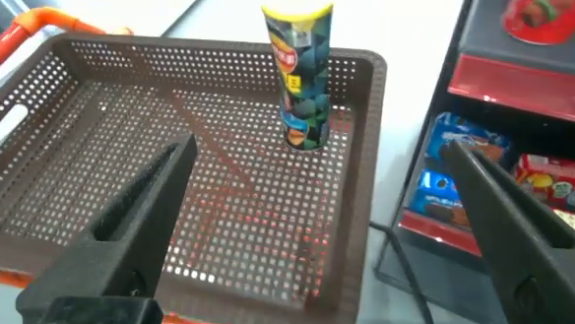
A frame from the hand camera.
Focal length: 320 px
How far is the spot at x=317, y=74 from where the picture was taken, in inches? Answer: The depth is 12.8 in.
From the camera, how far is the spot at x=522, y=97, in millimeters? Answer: About 322 mm.
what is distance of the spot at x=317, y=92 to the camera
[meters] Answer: 0.347 m from the camera.
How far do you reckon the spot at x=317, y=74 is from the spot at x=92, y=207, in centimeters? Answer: It comes to 35.0 cm.
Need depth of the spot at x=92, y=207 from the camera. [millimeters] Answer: I'd say 438 mm.
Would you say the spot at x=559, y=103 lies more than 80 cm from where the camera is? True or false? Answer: false
